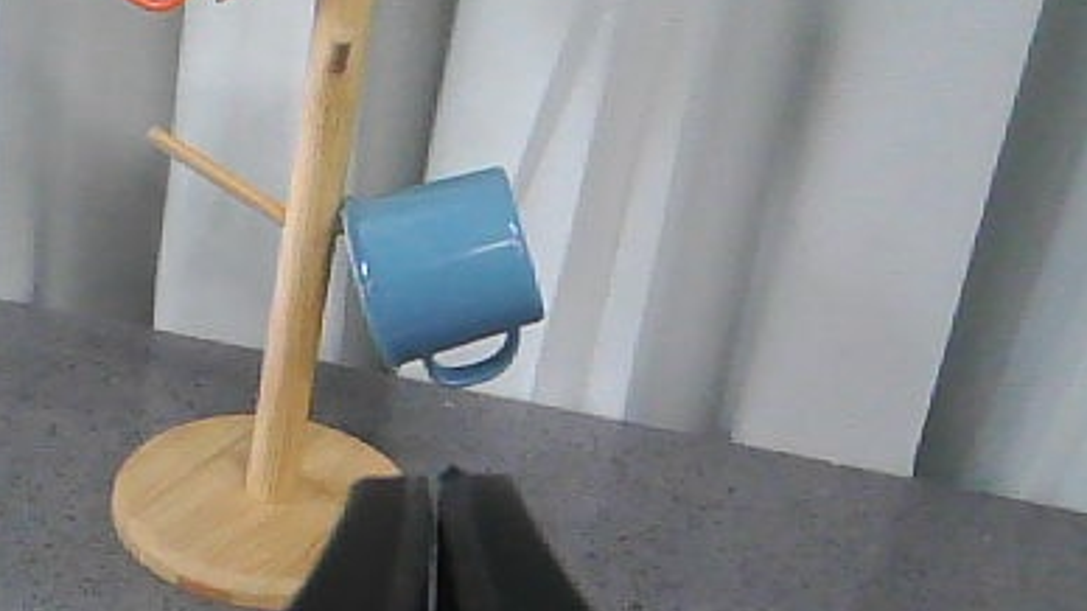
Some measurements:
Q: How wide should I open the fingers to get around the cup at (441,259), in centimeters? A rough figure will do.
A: A grasp on the cup at (441,259) requires a jaw opening of about 7 centimeters.
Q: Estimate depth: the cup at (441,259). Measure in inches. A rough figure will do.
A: From the viewpoint of this photo, the cup at (441,259) is 21 inches away.
